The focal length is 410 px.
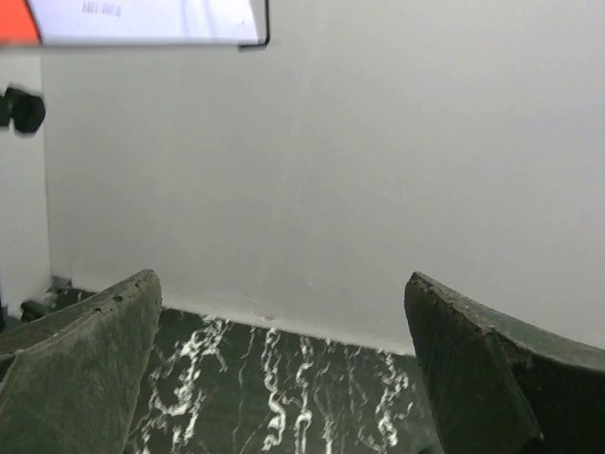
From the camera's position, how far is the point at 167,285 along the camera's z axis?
0.738 m

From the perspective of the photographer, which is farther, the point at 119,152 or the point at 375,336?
the point at 375,336

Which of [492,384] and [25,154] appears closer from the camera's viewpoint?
[492,384]

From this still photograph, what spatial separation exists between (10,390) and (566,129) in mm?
749

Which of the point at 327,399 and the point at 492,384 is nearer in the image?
the point at 492,384

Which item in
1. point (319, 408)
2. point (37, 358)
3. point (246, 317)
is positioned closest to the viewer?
point (37, 358)

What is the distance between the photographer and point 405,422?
63.2 centimetres

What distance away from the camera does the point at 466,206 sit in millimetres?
685

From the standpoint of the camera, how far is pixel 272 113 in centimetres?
62.1

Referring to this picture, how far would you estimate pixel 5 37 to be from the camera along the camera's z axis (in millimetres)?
137

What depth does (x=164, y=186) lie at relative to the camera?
2.180ft

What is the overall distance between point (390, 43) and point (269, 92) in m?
0.186

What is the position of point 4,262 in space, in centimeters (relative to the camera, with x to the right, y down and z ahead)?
(-43.9, 5.2, 58.0)

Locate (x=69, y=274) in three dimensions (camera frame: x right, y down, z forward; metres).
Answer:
(-0.426, 0.087, 0.728)

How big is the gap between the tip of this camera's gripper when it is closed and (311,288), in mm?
603

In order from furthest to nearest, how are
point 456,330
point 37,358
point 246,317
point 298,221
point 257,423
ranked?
1. point 246,317
2. point 298,221
3. point 257,423
4. point 456,330
5. point 37,358

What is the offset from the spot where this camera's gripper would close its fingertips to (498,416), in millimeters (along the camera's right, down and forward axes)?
(49, 20, -63)

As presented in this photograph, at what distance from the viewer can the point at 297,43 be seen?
1.911ft

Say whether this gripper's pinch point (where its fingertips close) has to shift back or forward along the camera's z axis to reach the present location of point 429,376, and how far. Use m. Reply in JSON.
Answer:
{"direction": "back", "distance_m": 0.024}

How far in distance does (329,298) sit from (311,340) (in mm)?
84

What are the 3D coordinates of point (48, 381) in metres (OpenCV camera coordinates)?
(-0.050, 0.030, 0.078)

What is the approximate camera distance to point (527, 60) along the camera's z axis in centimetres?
59.5

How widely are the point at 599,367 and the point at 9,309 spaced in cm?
75.3

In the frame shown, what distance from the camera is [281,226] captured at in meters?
0.696

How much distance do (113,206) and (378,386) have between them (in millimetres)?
539

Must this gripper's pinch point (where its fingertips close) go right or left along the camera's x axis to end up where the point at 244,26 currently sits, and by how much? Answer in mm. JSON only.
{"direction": "left", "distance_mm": 36}

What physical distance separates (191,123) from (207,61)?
3.73 inches
